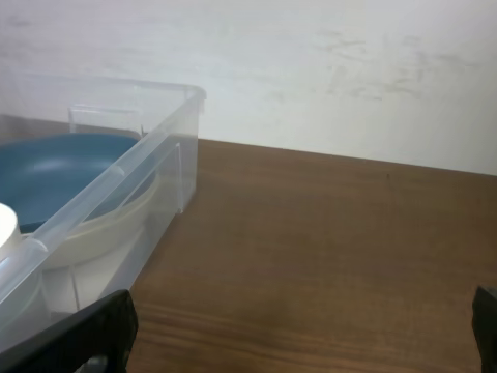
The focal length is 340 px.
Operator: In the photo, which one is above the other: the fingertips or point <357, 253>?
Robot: point <357, 253>
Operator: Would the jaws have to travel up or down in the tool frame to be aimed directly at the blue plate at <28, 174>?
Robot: down
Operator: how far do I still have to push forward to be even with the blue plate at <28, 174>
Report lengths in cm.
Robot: around 28.6 cm
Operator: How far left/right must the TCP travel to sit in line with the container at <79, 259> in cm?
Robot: left 16.1 cm
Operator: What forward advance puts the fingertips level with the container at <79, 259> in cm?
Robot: around 12.8 cm
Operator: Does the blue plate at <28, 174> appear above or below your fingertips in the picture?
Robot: above
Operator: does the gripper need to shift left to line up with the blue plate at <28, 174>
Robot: yep
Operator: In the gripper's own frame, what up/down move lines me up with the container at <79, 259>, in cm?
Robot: down 8.1 cm
